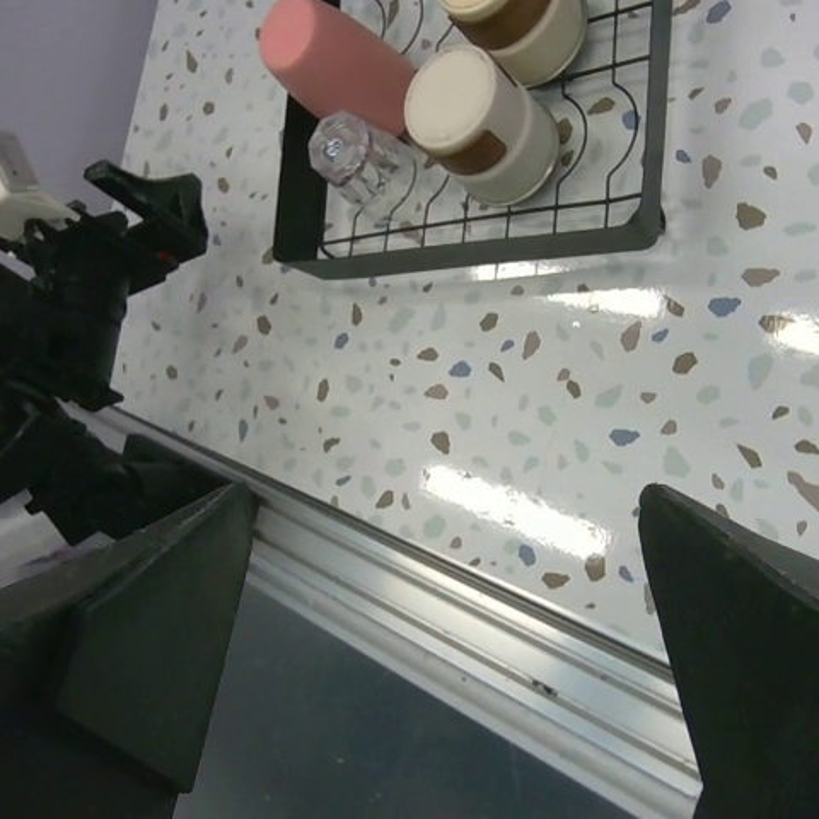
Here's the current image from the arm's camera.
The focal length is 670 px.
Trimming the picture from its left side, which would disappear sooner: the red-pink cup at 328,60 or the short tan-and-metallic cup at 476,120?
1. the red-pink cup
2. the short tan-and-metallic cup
1.
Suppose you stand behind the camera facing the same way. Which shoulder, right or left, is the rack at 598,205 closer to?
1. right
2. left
1.
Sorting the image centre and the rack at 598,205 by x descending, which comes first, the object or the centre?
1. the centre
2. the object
2.
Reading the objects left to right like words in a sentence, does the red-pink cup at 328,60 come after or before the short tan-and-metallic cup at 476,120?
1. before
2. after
1.
